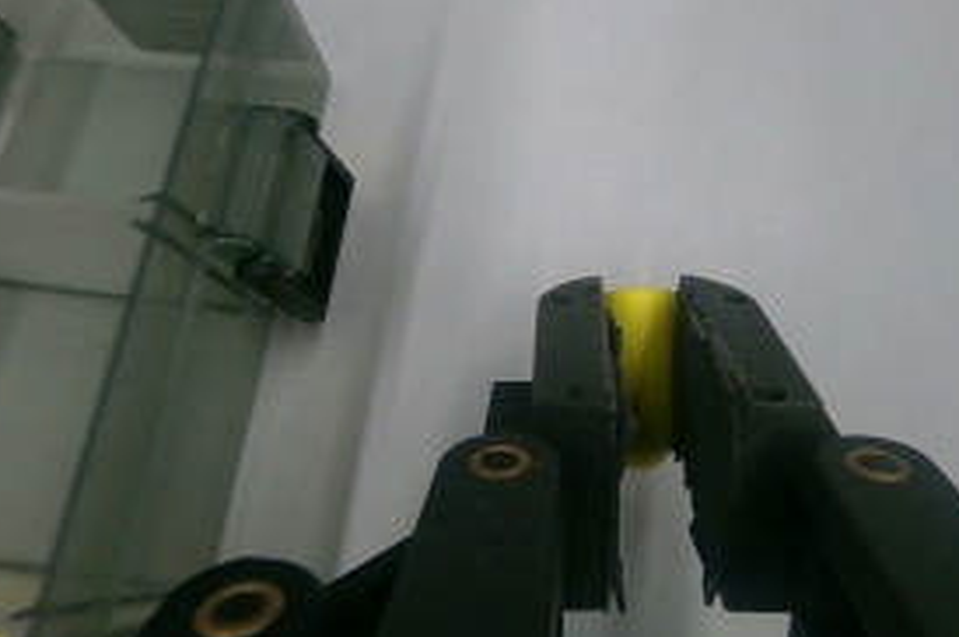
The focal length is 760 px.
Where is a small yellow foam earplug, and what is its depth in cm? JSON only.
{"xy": [642, 306], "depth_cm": 8.8}
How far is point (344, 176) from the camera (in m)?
0.126
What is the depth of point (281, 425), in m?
0.126
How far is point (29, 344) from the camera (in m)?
0.129
